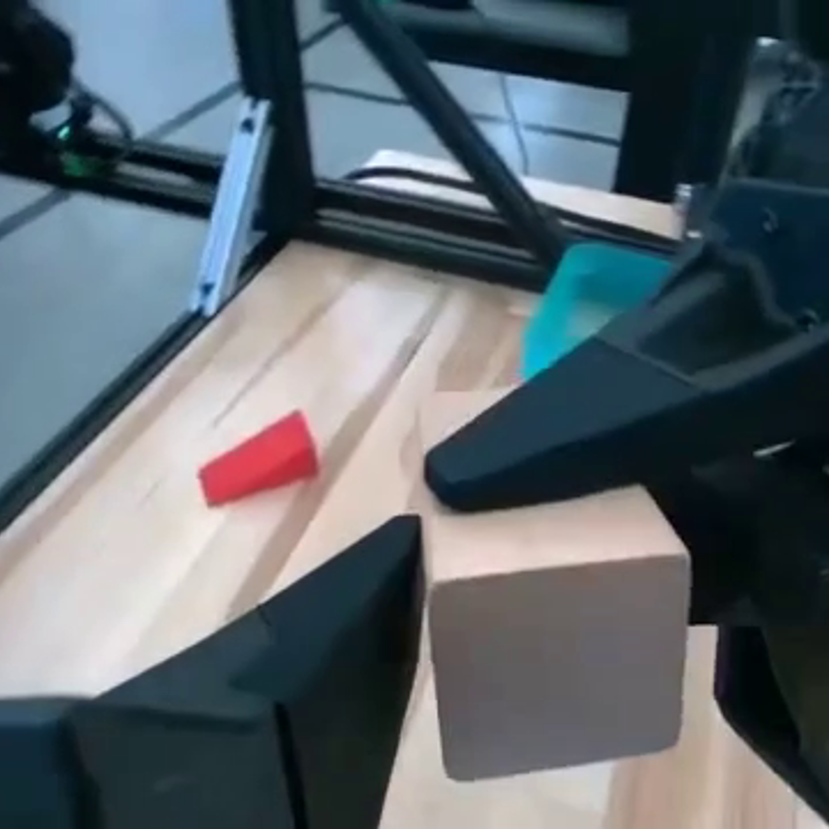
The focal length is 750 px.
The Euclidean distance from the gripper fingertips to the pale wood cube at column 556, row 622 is 2 centimeters.
